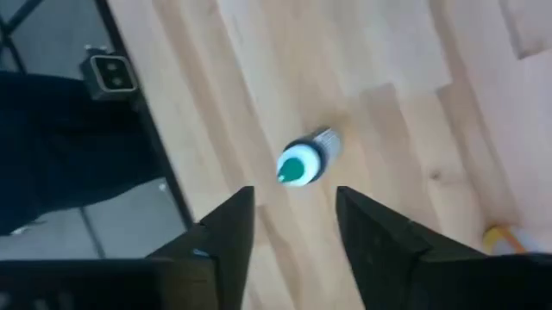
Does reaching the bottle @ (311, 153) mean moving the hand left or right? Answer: right
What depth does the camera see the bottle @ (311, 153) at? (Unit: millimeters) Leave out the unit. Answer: 195
